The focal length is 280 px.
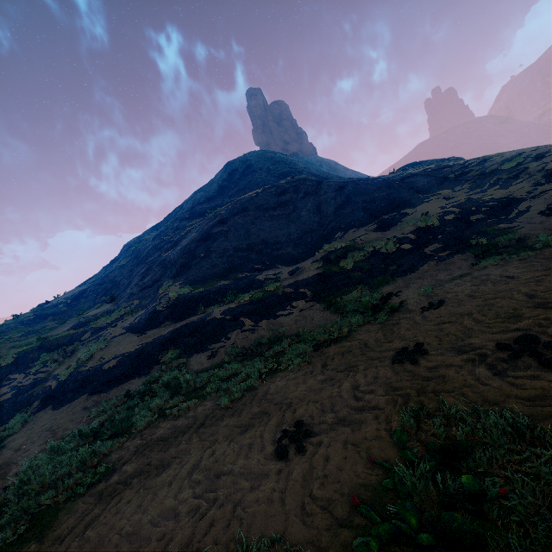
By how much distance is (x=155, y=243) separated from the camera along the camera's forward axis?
101ft

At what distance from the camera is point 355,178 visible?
24.1 meters

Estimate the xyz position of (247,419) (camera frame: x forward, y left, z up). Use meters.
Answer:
(4.93, 0.52, -2.56)

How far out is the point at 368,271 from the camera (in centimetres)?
1263

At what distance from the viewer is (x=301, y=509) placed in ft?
8.84

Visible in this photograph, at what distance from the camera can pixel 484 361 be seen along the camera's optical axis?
393 centimetres

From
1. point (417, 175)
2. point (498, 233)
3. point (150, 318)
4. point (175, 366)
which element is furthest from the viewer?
point (417, 175)

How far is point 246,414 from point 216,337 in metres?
6.55

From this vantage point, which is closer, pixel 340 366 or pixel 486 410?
pixel 486 410

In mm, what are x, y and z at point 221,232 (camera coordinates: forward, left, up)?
(21391, 4245, 3376)

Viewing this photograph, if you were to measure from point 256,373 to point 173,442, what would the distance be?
7.68 feet

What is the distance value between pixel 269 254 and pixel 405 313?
12.8 metres

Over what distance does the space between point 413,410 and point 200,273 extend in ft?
53.7

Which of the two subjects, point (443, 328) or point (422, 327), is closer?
point (443, 328)

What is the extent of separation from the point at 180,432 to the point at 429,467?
15.5 ft

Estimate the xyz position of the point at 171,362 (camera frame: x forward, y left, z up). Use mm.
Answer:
(10773, 4091, -3384)

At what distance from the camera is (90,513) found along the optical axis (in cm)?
388

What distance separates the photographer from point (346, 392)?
14.9 ft

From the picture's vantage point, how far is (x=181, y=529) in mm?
3012

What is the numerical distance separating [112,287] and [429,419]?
101 feet

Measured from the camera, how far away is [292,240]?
20781 millimetres

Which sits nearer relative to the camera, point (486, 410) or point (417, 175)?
point (486, 410)

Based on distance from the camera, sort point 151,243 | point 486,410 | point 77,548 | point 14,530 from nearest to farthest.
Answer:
point 486,410 < point 77,548 < point 14,530 < point 151,243
